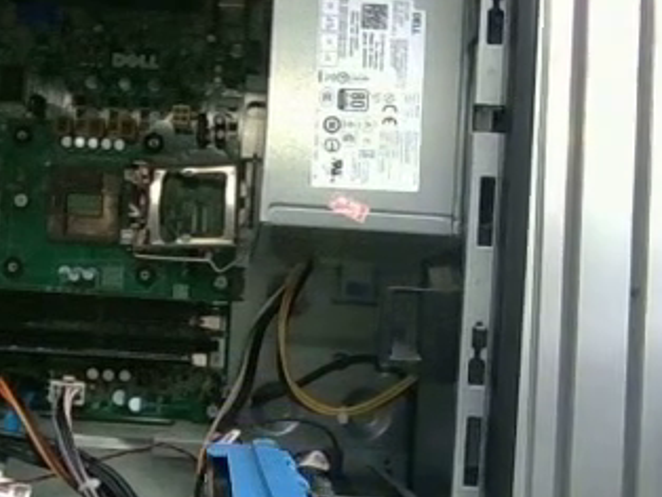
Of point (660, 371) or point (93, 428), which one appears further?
point (660, 371)

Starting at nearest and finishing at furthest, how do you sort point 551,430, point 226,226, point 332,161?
point 332,161 < point 226,226 < point 551,430

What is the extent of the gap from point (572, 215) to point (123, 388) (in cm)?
28.1

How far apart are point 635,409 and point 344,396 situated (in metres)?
0.174

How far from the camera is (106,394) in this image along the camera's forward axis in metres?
0.444

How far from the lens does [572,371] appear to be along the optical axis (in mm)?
509

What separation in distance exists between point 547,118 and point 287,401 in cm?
22.8

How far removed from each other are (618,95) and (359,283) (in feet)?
0.634

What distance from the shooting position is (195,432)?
46.2 cm

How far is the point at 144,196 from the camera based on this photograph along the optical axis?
1.505ft

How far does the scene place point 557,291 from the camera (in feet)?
1.681

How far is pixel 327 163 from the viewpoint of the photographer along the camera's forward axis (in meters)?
0.337

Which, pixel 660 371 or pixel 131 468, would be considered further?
pixel 660 371

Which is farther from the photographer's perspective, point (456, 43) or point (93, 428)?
point (93, 428)

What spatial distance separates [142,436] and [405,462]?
148mm

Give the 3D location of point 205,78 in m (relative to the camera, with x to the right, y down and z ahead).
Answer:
(-0.072, -0.095, 0.477)

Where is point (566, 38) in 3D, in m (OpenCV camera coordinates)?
(0.137, -0.123, 0.529)

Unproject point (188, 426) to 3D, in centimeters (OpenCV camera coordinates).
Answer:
(-8.0, 10.1, 46.2)

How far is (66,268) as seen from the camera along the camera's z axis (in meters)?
0.455

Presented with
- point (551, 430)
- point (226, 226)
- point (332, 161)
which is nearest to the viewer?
point (332, 161)

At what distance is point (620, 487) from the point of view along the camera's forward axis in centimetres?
50.3

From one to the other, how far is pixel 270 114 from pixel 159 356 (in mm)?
169

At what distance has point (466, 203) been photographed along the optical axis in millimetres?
335
